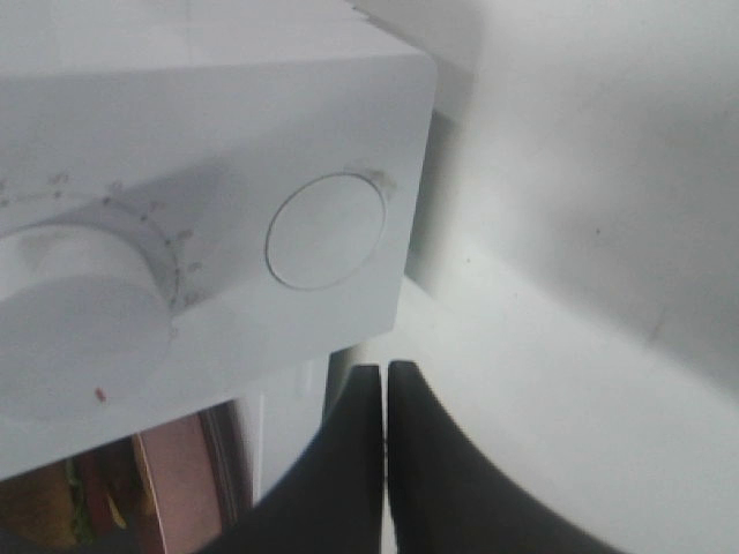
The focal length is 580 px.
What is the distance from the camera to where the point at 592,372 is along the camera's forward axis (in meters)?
0.140

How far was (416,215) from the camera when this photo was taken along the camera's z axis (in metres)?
0.191

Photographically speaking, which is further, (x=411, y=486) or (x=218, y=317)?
(x=218, y=317)

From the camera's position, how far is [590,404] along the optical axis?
0.142 meters

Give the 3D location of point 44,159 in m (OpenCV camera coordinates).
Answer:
(-0.057, -0.017, 0.103)

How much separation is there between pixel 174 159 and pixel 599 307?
99 millimetres

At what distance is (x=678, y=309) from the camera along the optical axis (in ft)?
0.390

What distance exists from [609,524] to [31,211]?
0.146 m

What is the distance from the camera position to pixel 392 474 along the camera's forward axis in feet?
0.255

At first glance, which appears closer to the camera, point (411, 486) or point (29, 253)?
point (411, 486)

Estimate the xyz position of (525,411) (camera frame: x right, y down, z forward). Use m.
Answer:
(0.043, 0.043, 0.161)

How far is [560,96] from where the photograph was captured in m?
0.135

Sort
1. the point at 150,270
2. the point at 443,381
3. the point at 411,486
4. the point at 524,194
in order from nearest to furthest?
the point at 411,486 < the point at 150,270 < the point at 524,194 < the point at 443,381

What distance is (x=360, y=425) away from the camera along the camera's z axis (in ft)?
0.298

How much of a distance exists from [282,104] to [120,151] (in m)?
0.034

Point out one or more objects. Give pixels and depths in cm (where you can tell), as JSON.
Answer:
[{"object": "pink plate", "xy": [186, 473]}, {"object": "round button", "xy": [326, 231], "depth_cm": 14.7}, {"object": "dial", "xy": [69, 300], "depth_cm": 10.3}]

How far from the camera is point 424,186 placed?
0.605 feet

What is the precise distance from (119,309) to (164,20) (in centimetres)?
6.7
